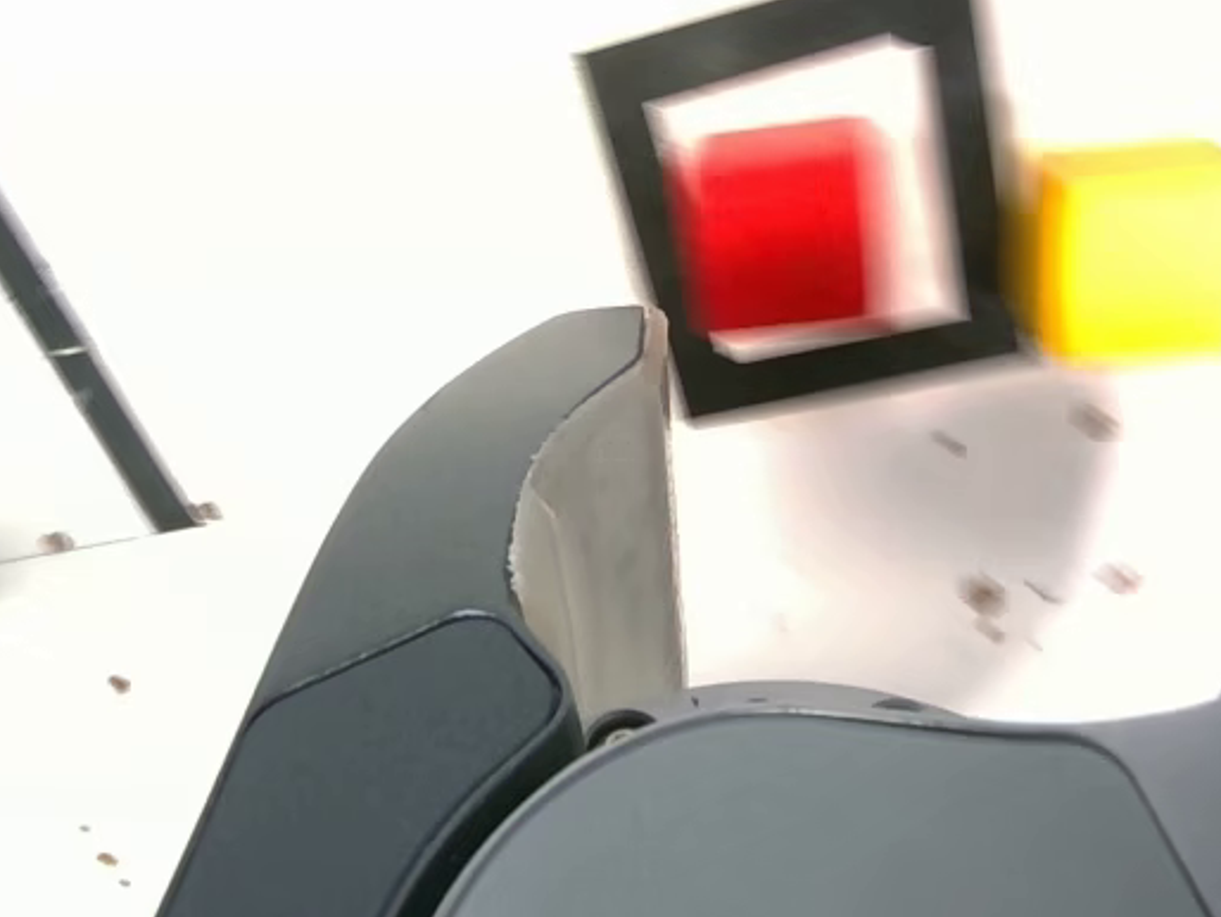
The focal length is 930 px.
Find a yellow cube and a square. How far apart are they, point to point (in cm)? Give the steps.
Yellow cube: at (1129, 243), depth ≈ 18.9 cm
Square: at (913, 1), depth ≈ 20.9 cm
Offset across the image ≈ 7.0 cm
Depth offset = 20.9 - 18.9 = 2.0 cm
Distance = √(offset across the image² + depth offset²) = √(7.0² + 2.0²) = 7.3 cm
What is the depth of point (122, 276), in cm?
26.9
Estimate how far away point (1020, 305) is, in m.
0.24
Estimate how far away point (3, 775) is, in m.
0.39
